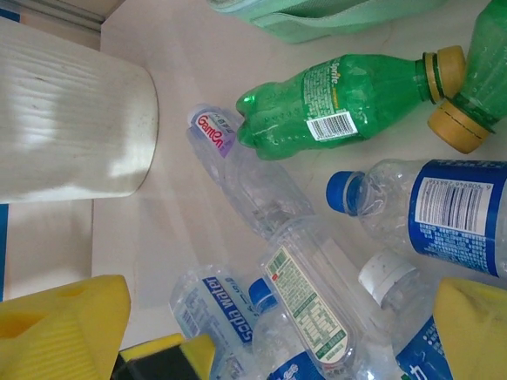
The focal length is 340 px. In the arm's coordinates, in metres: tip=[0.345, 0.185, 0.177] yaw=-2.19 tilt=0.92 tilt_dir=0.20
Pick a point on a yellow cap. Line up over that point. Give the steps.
Yellow cap: pixel (449, 123)
Where the gripper would land: (434, 254)
Offset right in the image ≈ 0.009 m
Offset up in the image ≈ 0.069 m
Image right, in the arm's axes = (cos(yaw), sin(yaw)) = (cos(-2.19), sin(-2.19)) = (-0.580, -0.814)
Image up, in the arm's axes = (-sin(yaw), cos(yaw)) = (0.814, -0.580)
Move = offset right · image right + offset up · image up = 0.009 · (-0.580, -0.814) + 0.069 · (0.814, -0.580) = (0.051, -0.047) m
Target = tip + move = (0.345, 0.185) + (0.051, -0.047) = (0.396, 0.138) m
Length of the move = √(0.051² + (-0.047)²) = 0.069 m
Lined up before the move (within 0.02 m)? 0.069 ≥ 0.02, so no
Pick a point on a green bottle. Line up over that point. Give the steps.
Green bottle: pixel (343, 100)
Where the gripper would land: (434, 254)
Offset right in the image ≈ -0.047 m
Offset up in the image ≈ 0.090 m
Image right, in the arm's axes = (cos(yaw), sin(yaw)) = (cos(-2.19), sin(-2.19)) = (-0.580, -0.814)
Image up, in the arm's axes = (-sin(yaw), cos(yaw)) = (0.814, -0.580)
Move = offset right · image right + offset up · image up = -0.047 · (-0.580, -0.814) + 0.090 · (0.814, -0.580) = (0.101, -0.014) m
Target = tip + move = (0.345, 0.185) + (0.101, -0.014) = (0.446, 0.171) m
Length of the move = √(0.101² + (-0.014)²) = 0.102 m
Lined up before the move (within 0.02 m)? 0.102 ≥ 0.02, so no
